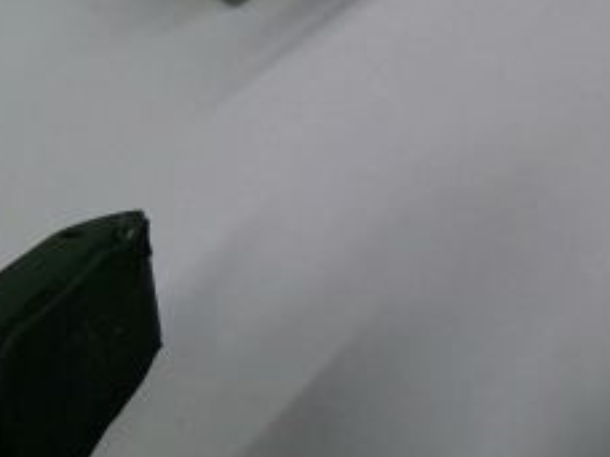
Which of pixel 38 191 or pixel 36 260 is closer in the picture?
pixel 36 260

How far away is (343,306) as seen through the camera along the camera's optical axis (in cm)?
13.0

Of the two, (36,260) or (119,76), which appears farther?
(119,76)

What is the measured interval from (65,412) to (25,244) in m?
0.094

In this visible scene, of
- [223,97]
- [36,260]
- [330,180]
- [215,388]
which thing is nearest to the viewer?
[36,260]

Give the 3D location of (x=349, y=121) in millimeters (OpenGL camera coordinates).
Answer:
(12, 29, -156)

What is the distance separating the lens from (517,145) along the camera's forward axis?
0.462 feet

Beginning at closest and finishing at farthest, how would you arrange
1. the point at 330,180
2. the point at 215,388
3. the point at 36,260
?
the point at 36,260, the point at 215,388, the point at 330,180

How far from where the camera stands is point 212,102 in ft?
0.555

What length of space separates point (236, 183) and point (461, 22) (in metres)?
0.081

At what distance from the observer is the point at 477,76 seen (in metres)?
0.155

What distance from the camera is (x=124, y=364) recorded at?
8.6 cm

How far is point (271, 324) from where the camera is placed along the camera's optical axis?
0.431 feet

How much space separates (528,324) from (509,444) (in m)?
0.025

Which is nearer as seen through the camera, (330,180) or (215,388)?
(215,388)

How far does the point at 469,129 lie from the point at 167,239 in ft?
0.265

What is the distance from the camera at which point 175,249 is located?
14.7cm

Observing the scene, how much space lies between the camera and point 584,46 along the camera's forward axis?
152mm

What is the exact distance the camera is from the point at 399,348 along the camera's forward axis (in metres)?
0.122

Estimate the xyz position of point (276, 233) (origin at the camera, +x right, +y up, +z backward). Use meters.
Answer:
(-0.006, -0.001, -0.143)

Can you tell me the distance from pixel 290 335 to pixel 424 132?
0.063 m

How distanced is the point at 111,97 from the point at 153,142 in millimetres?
24

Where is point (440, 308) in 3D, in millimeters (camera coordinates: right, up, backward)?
(30, -18, -124)
